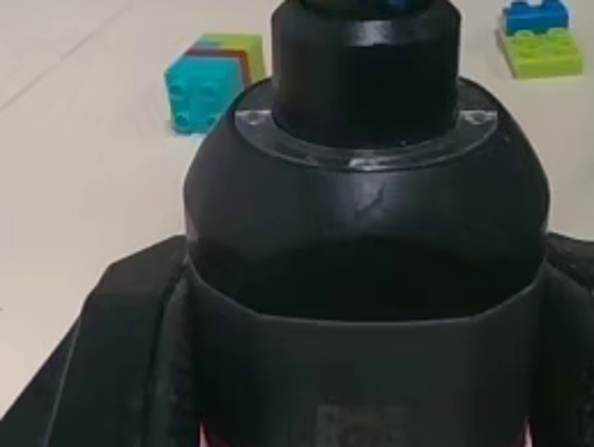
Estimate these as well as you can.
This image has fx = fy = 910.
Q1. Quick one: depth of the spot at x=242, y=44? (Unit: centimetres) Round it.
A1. I'd say 43 cm.

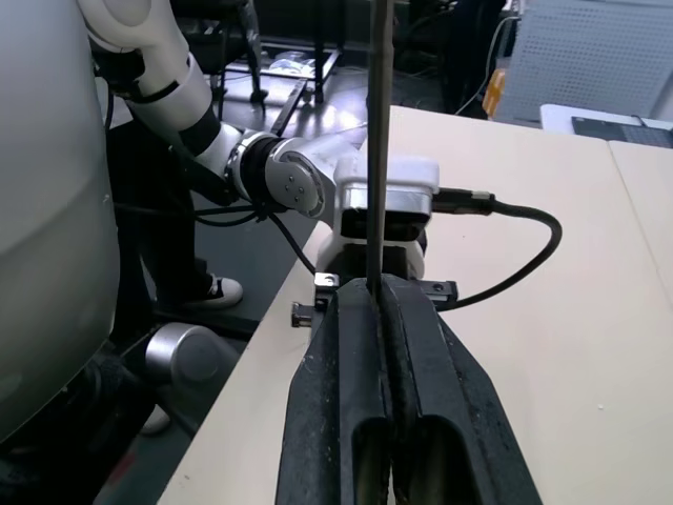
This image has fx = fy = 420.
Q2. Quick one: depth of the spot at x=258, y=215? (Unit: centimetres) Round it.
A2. I'd say 39 cm.

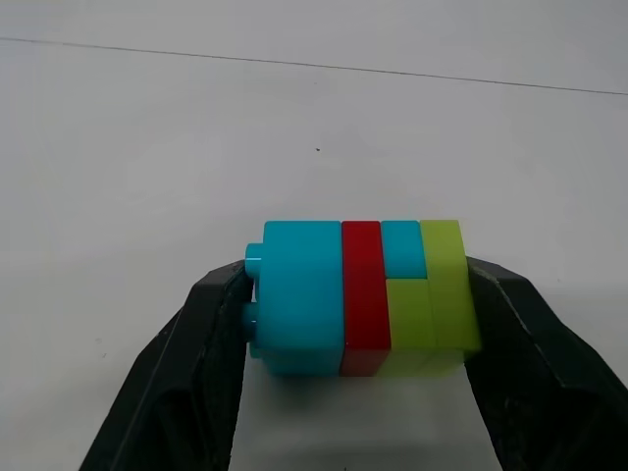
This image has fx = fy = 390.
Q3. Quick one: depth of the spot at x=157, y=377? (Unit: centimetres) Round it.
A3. I'd say 6 cm.

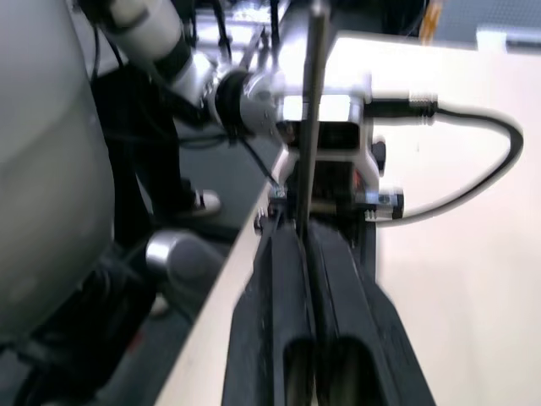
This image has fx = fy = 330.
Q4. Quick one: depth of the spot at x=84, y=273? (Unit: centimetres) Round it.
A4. I'd say 32 cm.

